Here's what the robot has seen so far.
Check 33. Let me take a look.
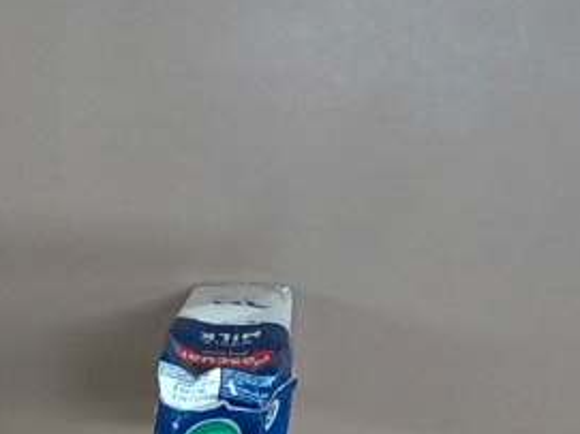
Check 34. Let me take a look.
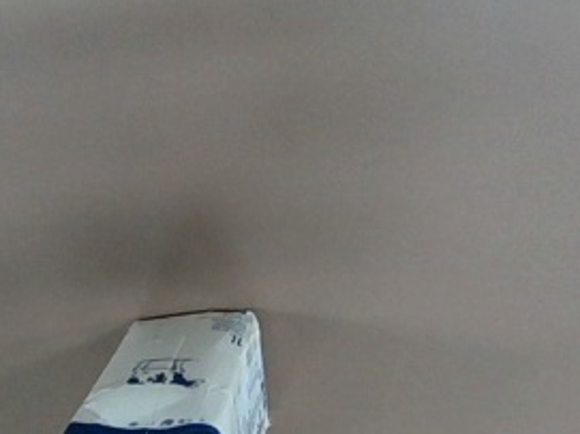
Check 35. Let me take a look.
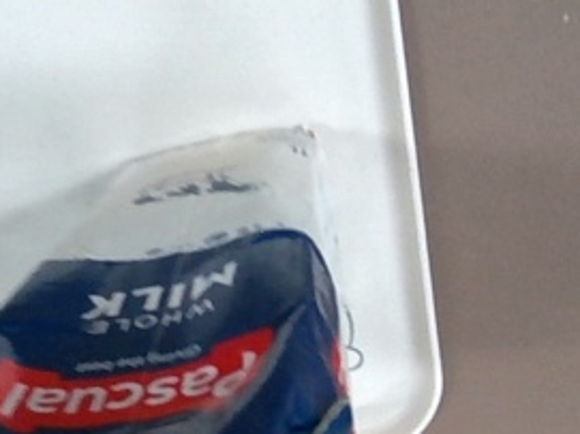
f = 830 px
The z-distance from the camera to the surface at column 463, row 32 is 302 mm.
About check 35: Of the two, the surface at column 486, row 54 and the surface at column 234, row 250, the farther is the surface at column 486, row 54.
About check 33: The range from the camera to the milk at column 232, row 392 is 419 mm.
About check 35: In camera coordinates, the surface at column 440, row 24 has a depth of 301 mm.
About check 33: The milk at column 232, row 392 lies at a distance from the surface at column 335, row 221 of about 224 mm.
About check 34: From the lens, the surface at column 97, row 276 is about 461 mm away.
